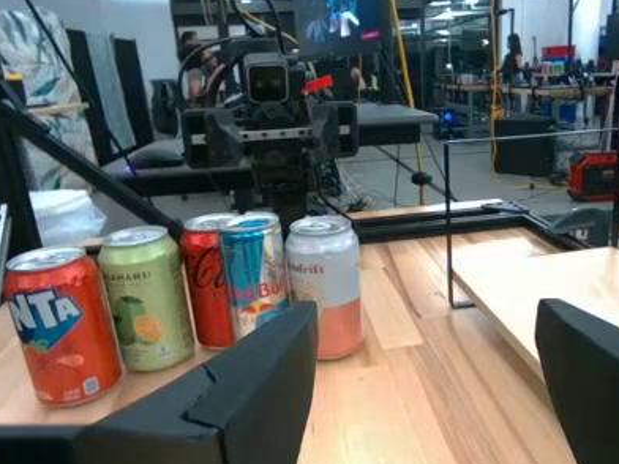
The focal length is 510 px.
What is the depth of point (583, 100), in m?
4.612
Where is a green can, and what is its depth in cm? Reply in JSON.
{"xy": [138, 259], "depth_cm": 42.9}
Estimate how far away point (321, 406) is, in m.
0.405
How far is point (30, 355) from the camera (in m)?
0.399
